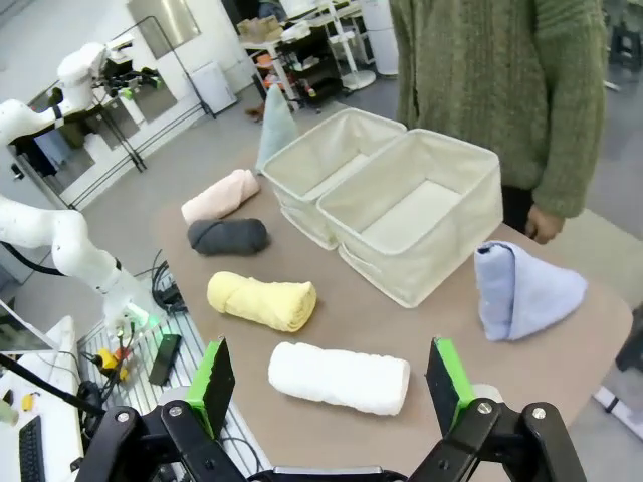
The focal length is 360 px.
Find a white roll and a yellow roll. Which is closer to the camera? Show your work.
White roll: pixel (340, 377), depth ~ 48.7 cm
Yellow roll: pixel (263, 299), depth ~ 63.5 cm
Compare the depths: 48.7 < 63.5
Answer: white roll
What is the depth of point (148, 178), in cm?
352.6
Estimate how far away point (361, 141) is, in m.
0.893
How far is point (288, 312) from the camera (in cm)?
60.0
